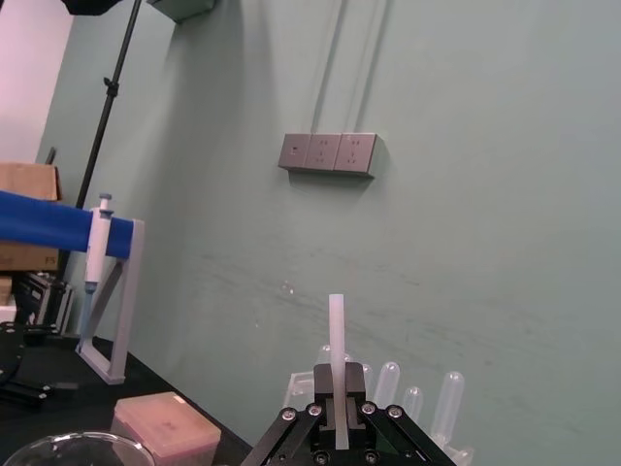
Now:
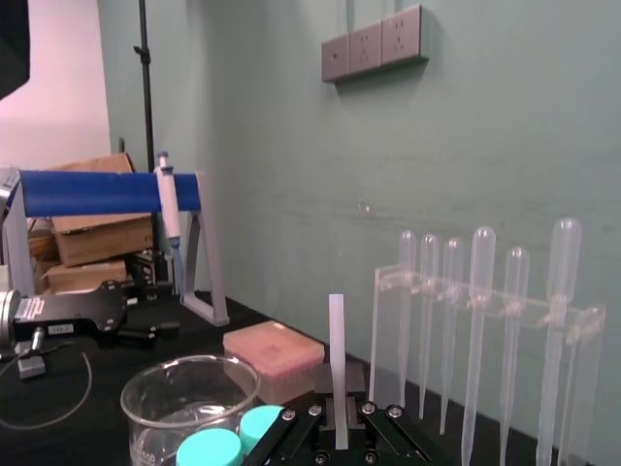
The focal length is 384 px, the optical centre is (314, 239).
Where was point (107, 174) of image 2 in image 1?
[40, 202]
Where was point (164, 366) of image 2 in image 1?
[54, 439]
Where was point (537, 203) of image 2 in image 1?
[438, 326]
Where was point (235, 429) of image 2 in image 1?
out of view
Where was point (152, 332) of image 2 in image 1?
[45, 392]
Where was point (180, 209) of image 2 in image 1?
[107, 254]
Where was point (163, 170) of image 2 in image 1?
[102, 212]
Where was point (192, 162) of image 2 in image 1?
[127, 200]
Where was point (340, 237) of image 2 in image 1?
[258, 312]
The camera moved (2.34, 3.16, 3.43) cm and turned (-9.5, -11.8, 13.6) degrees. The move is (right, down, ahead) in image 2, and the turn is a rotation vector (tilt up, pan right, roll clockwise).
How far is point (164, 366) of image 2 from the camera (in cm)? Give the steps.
Match in image 1: (54, 439)
Lens distortion: small
With the camera's turn undone = (54, 439) rotated by (9.5, 11.8, -13.6) degrees = (207, 387)
Parallax in x = 207 - 164 = 43 px
Pixels from centre = 207 - 314 = -107 px
Depth = (focal length * move right - pixels from centre * move ahead) / parallax = (384 * 2.34 - (-107) * 3.43) / 43 = (898.56 - (-367.01)) / 43 = 1265.57 / 43 = 29.4 cm
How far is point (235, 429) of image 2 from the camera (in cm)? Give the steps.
Match in image 1: out of view, so can't triangulate
Depth ~ 23.7 cm
